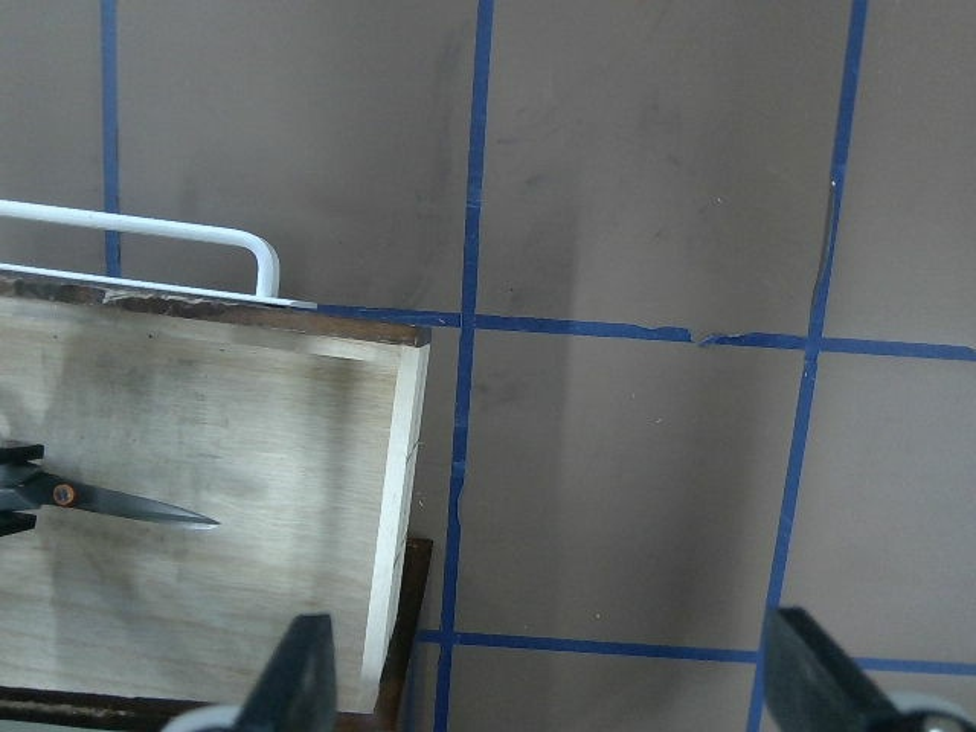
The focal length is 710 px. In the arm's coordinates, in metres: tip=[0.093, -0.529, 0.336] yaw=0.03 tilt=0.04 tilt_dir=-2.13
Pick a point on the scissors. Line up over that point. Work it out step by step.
Scissors: pixel (28, 488)
Going straight down, the gripper lands at: (520, 389)
Error right in the image ~ -0.257 m
Error up in the image ~ -0.027 m
Image right, in the arm's axes = (cos(yaw), sin(yaw)) = (cos(0.03), sin(0.03)) = (1.000, 0.030)
Image up, in the arm's axes = (-sin(yaw), cos(yaw)) = (-0.030, 1.000)
Move = error right * image right + error up * image up = -0.257 * (1.000, 0.030) + (-0.027) * (-0.030, 1.000) = (-0.256, -0.035) m
Target = tip + move = (0.093, -0.529) + (-0.256, -0.035) = (-0.163, -0.564) m
Distance to move = sqrt((-0.256)**2 + (-0.035)**2) = 0.258 m
Already lined up (within 0.02 m)? 0.258 >= 0.02, so no
